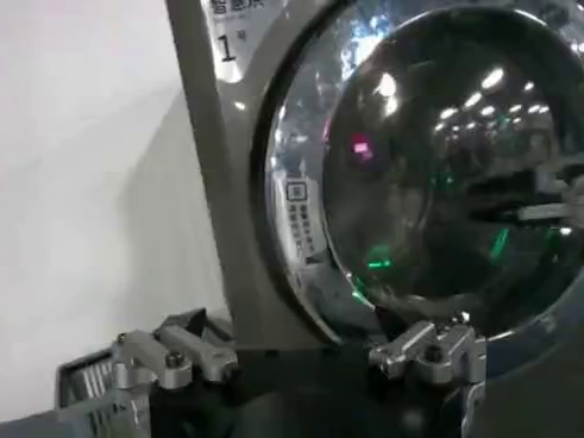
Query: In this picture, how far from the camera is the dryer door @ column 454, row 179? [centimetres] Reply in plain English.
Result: I'd estimate 63.6cm.
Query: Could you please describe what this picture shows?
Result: A close, tilted view of the front of a grey laundry-style machine with a round, shiny, dark glass door, with metal gripper parts along the bottom edge and a plain white surface to the left.
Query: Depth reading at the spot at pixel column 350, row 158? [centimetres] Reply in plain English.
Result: Roughly 58.7cm from the viewpoint.
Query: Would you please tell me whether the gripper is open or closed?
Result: The gripper appears to be open, with its two sides apart.
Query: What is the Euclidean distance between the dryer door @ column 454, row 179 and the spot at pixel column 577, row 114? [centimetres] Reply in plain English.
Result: Around 19.1cm, point to point.
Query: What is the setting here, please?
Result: Indoors, in front of a laundry-style machine
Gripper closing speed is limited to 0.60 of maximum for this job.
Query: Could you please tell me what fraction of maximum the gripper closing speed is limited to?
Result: 0.60 of maximum
